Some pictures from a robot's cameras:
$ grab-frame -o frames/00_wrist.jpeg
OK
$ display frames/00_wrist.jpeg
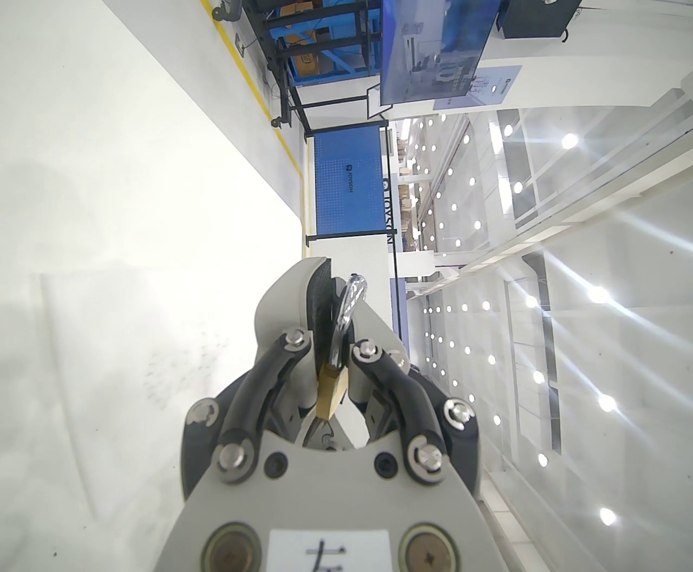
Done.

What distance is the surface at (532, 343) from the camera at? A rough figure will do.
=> Looks like 4.9m.
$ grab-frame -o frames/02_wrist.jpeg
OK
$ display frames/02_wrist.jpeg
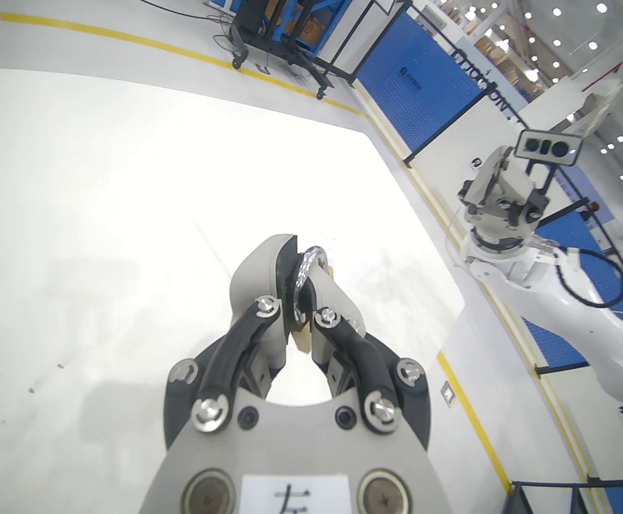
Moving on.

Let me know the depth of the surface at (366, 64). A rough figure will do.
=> Estimated at 3.0m.
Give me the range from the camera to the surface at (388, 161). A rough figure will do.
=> 2.7m or so.
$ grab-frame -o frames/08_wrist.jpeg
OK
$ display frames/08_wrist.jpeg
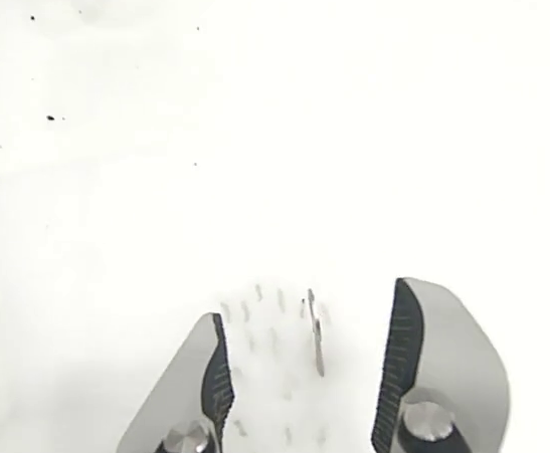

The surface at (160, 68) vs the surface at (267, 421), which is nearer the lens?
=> The surface at (267, 421), by the look of it.
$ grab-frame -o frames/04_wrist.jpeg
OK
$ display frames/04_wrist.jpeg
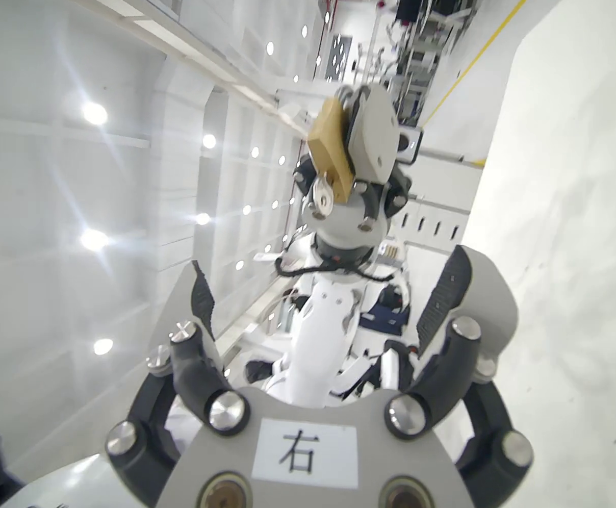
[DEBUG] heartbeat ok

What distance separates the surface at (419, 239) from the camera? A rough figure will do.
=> It's 1.9m away.
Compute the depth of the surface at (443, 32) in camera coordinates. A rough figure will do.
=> That's 3.6m.
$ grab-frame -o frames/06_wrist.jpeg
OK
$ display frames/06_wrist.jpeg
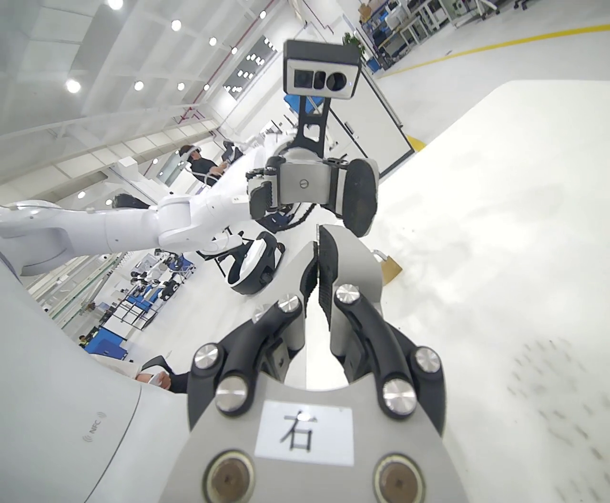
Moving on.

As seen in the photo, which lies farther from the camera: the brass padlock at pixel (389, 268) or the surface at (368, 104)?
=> The surface at (368, 104), I'd say.
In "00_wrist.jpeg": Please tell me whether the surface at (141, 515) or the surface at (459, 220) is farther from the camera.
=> The surface at (459, 220) is farther.
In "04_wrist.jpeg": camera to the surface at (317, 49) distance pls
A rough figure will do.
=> The camera is 6.0m from the surface at (317, 49).
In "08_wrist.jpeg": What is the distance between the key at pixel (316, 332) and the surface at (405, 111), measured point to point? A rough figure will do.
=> I get 0.1m.
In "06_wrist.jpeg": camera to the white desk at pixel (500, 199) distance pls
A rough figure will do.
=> About 0.3m.
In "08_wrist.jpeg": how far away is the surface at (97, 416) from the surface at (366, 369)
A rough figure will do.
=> approx 0.1m
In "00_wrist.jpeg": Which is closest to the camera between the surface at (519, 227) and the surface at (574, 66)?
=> The surface at (574, 66) is closest.
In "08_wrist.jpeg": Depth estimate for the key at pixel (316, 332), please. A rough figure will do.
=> It's about 0.2m away.
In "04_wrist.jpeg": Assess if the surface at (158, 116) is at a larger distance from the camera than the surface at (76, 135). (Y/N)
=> Y.
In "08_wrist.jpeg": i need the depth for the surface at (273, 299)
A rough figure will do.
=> 0.2m or so.
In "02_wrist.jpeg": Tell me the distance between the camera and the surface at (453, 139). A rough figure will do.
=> I'd estimate 2.6m.
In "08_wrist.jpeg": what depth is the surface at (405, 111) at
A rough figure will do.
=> The depth is 0.2m.
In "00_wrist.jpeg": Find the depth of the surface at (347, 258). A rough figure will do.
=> Approximately 3.3m.
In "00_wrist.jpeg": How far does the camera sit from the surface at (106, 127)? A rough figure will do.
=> The depth is 0.2m.
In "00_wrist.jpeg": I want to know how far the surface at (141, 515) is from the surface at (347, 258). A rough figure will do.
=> Straight line: 3.2m.
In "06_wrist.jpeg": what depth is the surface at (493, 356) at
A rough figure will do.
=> Close to 0.2m.
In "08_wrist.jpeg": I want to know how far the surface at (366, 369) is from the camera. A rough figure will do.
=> 0.2m.
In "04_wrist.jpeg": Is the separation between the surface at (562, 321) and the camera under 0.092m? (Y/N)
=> N.
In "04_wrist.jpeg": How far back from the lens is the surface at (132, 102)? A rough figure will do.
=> Depth: 3.4m.
